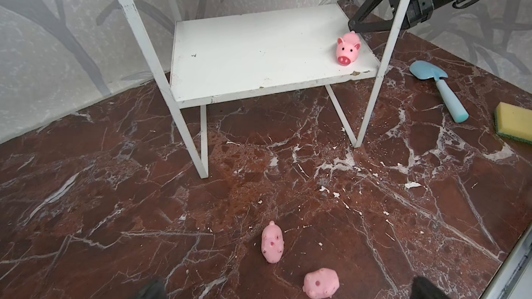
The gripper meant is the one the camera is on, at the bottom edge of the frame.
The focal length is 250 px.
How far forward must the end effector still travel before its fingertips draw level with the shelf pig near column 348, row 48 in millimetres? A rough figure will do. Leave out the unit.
306
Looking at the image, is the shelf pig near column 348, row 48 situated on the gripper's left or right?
right
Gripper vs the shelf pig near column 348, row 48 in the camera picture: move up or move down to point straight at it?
up
